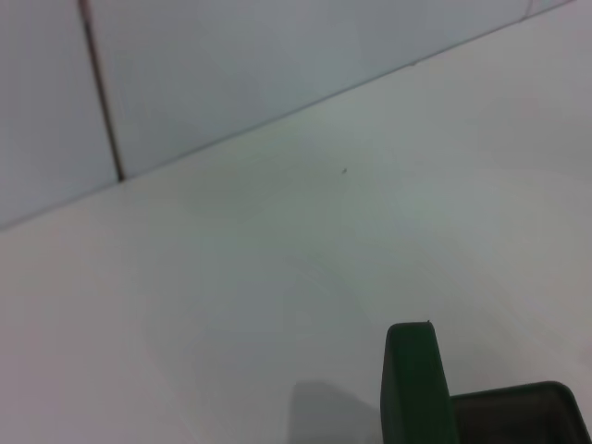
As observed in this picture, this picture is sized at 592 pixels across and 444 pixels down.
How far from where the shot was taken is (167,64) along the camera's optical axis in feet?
1.070

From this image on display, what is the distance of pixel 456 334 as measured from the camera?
0.987ft

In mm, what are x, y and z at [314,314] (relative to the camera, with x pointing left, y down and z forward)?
(-13, 49, 304)

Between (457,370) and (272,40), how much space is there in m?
0.226

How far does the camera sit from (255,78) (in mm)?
373

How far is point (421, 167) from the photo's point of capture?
1.266ft

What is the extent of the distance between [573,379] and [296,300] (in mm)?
145

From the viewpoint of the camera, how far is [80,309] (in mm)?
301

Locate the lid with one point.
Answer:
[416, 388]

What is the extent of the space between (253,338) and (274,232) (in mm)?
73

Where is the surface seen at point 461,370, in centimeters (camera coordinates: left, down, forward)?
(-8.7, 7.4, 28.7)

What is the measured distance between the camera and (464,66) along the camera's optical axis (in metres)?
0.473

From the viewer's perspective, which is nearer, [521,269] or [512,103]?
[521,269]

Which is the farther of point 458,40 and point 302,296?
point 458,40

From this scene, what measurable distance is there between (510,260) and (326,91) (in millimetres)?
182

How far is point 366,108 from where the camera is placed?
1.391 feet

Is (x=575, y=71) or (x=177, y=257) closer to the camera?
(x=177, y=257)

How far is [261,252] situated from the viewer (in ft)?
1.086
